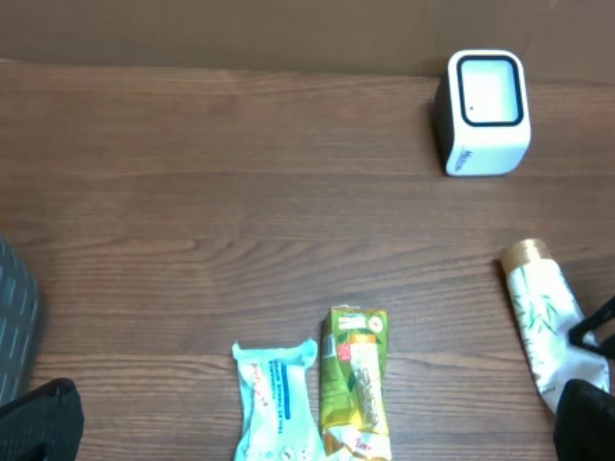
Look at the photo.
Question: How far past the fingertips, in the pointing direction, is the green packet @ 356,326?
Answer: 10.1 inches

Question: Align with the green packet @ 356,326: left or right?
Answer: right

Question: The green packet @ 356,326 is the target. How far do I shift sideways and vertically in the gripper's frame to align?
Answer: right: 1.6 inches, down: 6.6 inches

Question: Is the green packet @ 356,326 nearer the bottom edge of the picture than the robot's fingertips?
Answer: no

